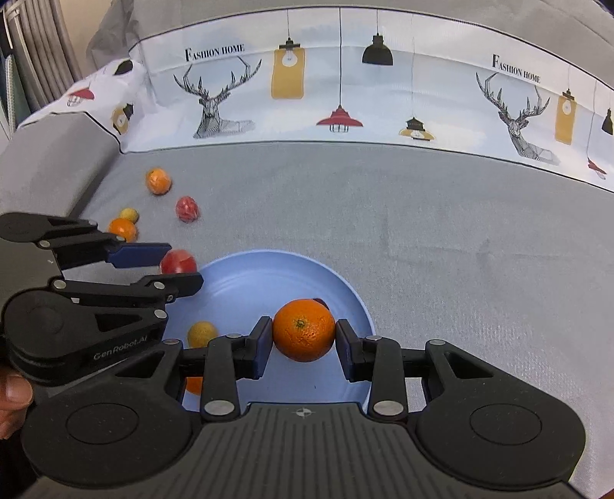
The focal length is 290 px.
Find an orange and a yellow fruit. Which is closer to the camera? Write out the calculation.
Orange: at (303, 324), depth: about 13.7 cm
Yellow fruit: at (203, 331), depth: about 23.4 cm
Comparison: 13.7 < 23.4
Closer: orange
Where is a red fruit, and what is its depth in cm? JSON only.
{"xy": [177, 260], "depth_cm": 20.0}
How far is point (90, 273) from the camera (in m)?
0.308
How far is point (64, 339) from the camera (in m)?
0.086
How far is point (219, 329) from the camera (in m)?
0.253
